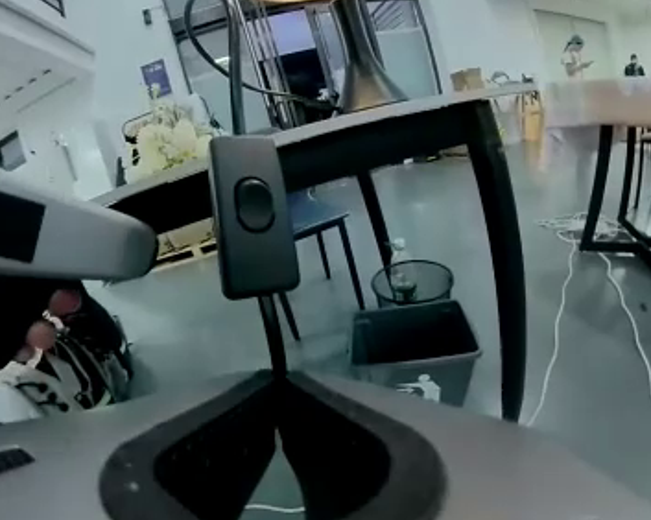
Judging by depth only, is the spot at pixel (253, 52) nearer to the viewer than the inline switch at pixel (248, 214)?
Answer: nope
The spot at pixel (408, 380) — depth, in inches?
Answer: Its depth is about 22 in.
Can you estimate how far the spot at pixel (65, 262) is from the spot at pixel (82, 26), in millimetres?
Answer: Around 4446 mm, point to point.
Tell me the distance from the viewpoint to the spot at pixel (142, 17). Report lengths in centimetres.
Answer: The spot at pixel (142, 17) sits about 215 cm away.
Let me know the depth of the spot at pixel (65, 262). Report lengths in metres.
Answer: Around 0.06 m.
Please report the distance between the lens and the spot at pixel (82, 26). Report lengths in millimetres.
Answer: Maybe 1928 mm.
